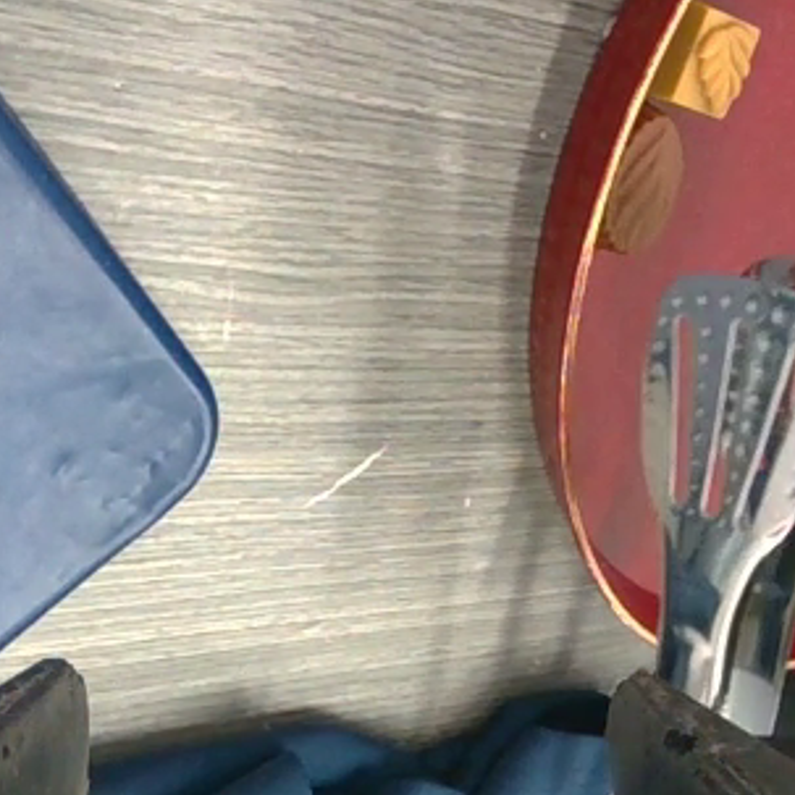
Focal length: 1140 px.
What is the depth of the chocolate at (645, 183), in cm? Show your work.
Real span ≈ 3.4 cm
Opposite edges: (623, 252), (668, 117)
Span in the image = √((668 - 623)² + (252 - 117)²) = 142 px
Depth = focal length × real span / span in the image = 1140 × 3.4 / 142 = 27.3 cm
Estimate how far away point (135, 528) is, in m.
0.256
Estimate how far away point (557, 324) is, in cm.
27.3
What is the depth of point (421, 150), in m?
0.252
